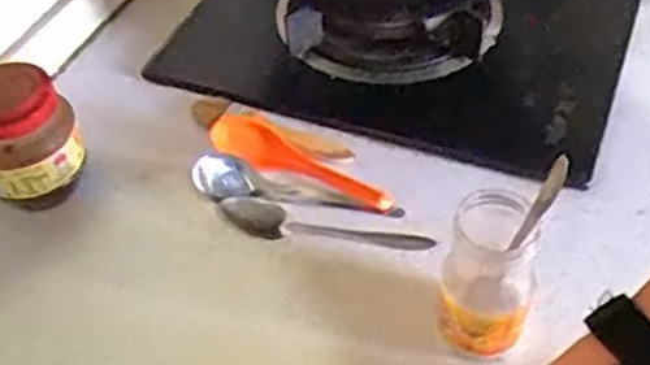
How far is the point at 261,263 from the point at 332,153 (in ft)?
0.40

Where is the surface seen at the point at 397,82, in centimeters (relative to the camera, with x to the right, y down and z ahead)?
(6.7, -9.3, 77.4)

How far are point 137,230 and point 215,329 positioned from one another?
0.406 ft

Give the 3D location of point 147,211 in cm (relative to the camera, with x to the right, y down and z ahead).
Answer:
(-15.1, 2.4, 70.9)

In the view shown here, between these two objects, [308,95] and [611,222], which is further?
[308,95]

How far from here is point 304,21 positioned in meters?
0.76

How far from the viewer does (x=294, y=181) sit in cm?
70.3

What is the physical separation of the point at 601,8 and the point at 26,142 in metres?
0.55

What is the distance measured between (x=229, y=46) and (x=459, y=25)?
0.788ft

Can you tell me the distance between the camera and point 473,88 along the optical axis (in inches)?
30.59

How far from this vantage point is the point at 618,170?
2.274ft

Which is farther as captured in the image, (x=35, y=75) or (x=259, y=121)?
(x=259, y=121)

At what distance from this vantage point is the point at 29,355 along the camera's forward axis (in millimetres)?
613

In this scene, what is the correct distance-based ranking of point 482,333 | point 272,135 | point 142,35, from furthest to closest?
1. point 142,35
2. point 272,135
3. point 482,333

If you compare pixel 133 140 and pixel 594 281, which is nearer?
pixel 594 281

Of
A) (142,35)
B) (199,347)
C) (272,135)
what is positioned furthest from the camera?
(142,35)

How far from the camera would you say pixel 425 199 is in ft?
2.25

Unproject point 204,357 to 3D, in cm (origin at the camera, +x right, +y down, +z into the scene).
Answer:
(-8.7, 12.7, 60.9)

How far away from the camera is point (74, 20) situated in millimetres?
840

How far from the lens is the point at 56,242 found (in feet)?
2.24

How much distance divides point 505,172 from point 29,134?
383 mm

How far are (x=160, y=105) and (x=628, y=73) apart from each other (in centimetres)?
44.0

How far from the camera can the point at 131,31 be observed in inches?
34.43
